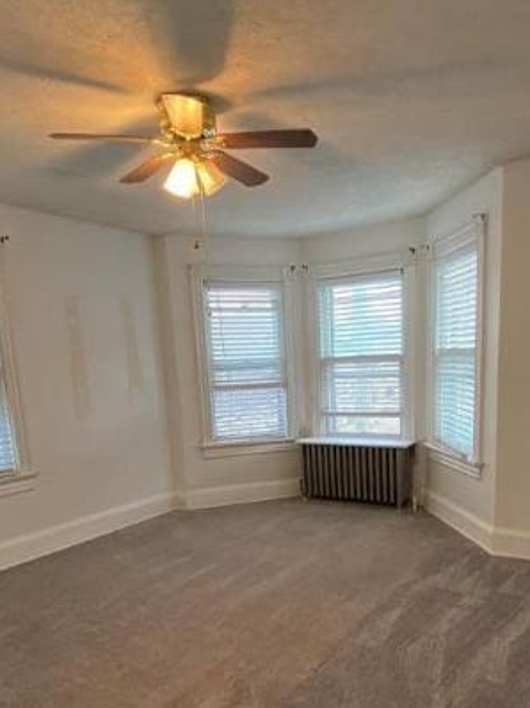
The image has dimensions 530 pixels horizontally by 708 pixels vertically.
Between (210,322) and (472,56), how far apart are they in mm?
3436

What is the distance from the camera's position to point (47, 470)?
4311 mm

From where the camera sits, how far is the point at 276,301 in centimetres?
554

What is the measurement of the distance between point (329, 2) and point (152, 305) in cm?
353

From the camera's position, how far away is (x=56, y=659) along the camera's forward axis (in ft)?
8.47

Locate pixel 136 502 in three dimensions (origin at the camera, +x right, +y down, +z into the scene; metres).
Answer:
(-1.14, 1.36, 4.91)

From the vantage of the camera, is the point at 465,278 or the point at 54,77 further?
the point at 465,278

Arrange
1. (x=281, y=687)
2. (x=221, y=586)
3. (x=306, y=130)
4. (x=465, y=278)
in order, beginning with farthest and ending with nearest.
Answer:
(x=465, y=278) > (x=221, y=586) > (x=306, y=130) > (x=281, y=687)

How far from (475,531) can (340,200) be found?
2590 mm

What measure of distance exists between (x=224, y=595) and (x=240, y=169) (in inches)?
91.6

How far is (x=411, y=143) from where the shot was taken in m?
3.22

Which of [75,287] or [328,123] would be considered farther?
[75,287]

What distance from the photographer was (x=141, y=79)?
8.23 feet

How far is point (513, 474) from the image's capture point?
3499 millimetres

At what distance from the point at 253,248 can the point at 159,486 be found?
2.38 metres

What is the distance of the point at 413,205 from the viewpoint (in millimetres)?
4551

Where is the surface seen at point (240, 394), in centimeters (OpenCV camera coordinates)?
(-21, 44, 544)

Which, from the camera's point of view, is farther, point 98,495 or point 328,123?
point 98,495

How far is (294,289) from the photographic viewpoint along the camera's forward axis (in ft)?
18.2

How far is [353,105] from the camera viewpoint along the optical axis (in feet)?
8.99

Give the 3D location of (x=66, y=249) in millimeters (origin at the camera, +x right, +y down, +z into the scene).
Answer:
(-1480, -716, 4620)

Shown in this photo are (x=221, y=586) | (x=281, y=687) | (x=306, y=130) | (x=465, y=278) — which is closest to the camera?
(x=281, y=687)

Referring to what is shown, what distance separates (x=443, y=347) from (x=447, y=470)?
39.3 inches
